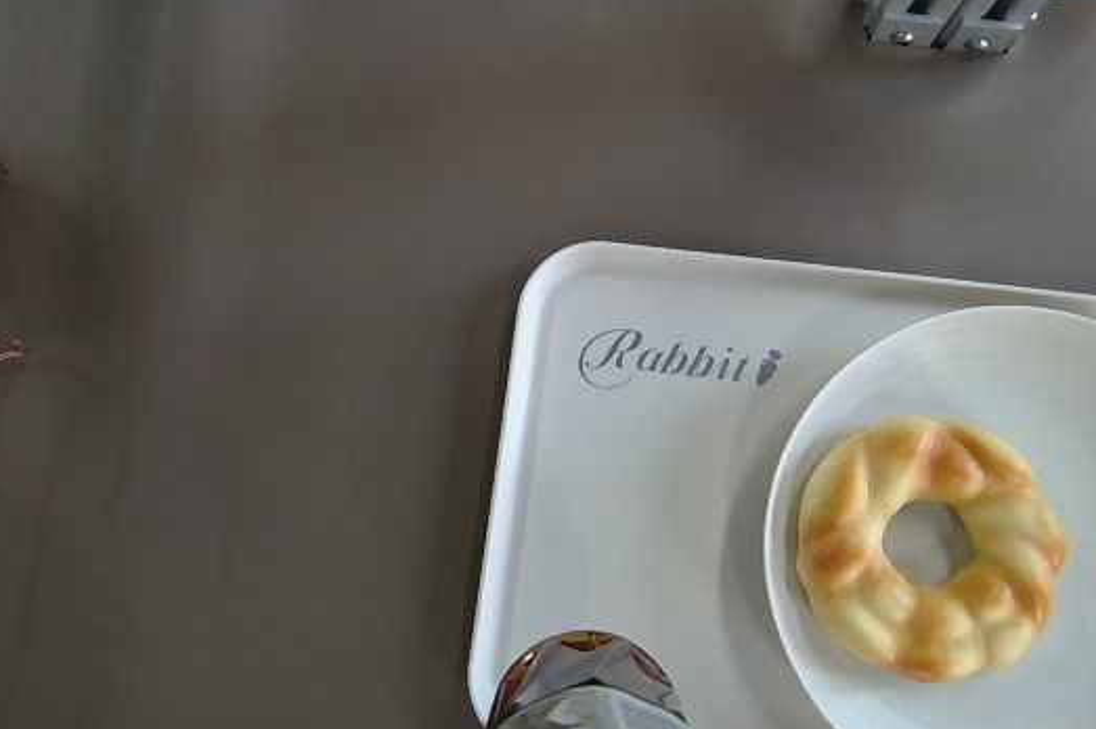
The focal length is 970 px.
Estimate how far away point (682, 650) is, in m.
0.410
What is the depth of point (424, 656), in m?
0.419
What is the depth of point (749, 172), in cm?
43.8
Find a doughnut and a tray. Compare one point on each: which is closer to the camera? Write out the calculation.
Doughnut: at (962, 627), depth ≈ 37.6 cm
Tray: at (665, 365), depth ≈ 42.7 cm
Compare the depths: 37.6 < 42.7
Answer: doughnut
